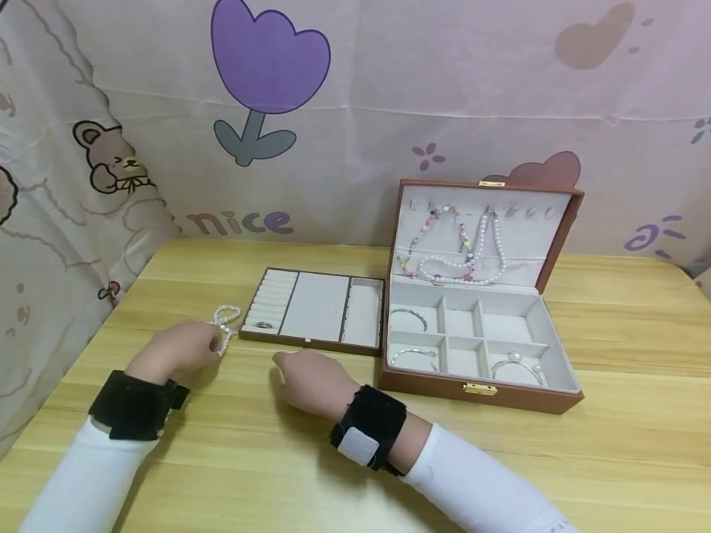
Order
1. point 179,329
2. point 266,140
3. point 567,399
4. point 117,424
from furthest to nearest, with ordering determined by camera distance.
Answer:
1. point 266,140
2. point 567,399
3. point 179,329
4. point 117,424

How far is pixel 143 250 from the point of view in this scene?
61.7 cm

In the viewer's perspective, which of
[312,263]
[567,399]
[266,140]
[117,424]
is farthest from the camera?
[312,263]

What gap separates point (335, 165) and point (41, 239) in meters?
0.422

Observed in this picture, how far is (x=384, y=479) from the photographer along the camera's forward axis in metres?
0.381

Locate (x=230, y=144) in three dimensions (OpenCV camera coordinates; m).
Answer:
(-0.187, -0.203, 0.497)

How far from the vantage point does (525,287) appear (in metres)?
0.552

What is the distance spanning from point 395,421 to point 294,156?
1.375 feet

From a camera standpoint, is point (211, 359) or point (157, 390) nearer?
point (157, 390)

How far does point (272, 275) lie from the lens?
590 millimetres

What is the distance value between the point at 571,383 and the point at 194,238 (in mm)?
674

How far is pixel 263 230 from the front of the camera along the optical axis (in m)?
0.663

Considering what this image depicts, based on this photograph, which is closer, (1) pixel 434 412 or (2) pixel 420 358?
(1) pixel 434 412

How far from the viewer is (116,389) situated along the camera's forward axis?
0.316 metres

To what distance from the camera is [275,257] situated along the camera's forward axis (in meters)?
0.637

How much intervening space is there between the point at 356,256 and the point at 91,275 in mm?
444

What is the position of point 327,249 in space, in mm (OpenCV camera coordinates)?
(-57, -39, 685)

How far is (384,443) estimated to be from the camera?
314mm

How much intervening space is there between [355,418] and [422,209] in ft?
1.072

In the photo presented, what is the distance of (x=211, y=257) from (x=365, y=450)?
0.472m

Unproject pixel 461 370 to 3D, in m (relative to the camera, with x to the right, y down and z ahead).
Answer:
(0.147, 0.161, 0.497)

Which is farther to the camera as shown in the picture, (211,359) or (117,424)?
(211,359)

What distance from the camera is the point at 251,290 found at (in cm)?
56.6
